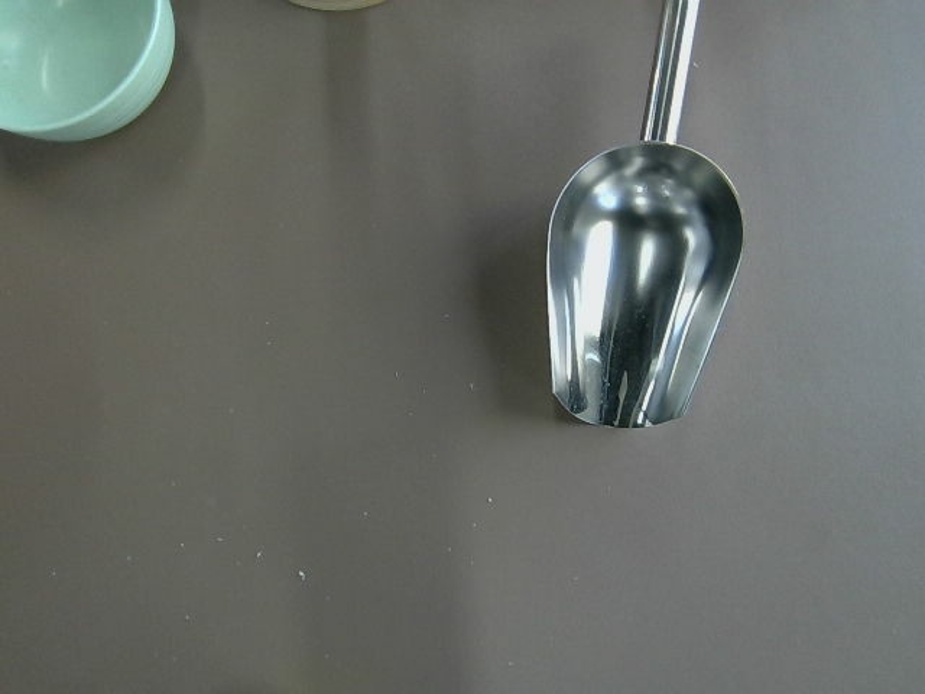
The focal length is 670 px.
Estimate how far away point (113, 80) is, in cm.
40.5
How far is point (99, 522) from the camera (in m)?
0.384
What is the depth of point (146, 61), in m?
0.354
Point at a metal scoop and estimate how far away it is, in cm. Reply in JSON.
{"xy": [643, 252], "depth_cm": 35.0}
